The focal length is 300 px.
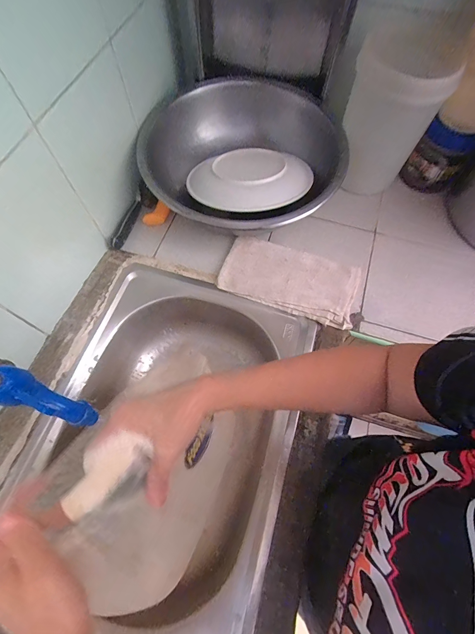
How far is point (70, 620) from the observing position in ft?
0.755

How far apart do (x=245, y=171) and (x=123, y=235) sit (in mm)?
261

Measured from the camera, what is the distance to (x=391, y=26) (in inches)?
16.58

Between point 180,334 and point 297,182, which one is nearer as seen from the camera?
point 297,182

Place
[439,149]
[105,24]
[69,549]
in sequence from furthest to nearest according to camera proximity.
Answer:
[439,149] → [105,24] → [69,549]

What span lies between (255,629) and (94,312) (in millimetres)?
494

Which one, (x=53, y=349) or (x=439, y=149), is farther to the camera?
(x=439, y=149)

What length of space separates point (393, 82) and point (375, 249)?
0.849ft

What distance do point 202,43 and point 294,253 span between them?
0.424m

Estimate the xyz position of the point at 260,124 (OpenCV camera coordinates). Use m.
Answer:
(0.048, -0.405, 0.641)

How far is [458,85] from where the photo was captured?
1.454 ft

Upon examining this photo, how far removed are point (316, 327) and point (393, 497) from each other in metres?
0.312

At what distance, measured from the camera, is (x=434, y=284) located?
56.9 centimetres

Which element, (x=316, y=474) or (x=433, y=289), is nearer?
(x=316, y=474)

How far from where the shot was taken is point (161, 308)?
0.614 meters

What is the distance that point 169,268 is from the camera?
57.2 cm

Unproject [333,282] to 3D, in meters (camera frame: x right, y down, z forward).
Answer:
(0.175, -0.063, 0.554)

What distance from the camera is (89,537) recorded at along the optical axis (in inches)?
10.31

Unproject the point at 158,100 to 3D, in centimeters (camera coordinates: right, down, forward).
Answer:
(-15.1, -41.2, 57.8)

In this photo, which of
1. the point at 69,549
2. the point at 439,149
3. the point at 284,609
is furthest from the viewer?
the point at 439,149

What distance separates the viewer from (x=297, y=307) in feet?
1.744

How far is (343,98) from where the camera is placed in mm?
592

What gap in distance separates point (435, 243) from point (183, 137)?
0.551m
